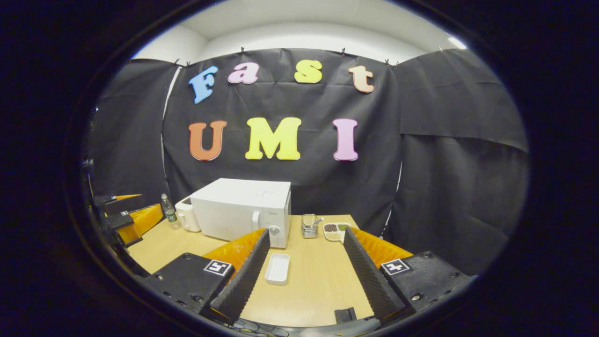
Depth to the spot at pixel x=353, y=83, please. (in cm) 84.6
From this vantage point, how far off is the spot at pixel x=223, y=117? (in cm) 86.9
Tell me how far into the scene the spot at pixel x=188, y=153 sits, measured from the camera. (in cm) 89.1
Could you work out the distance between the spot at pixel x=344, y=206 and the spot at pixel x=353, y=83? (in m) 1.015
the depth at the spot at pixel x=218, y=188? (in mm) 633
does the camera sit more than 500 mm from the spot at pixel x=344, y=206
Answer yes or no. yes
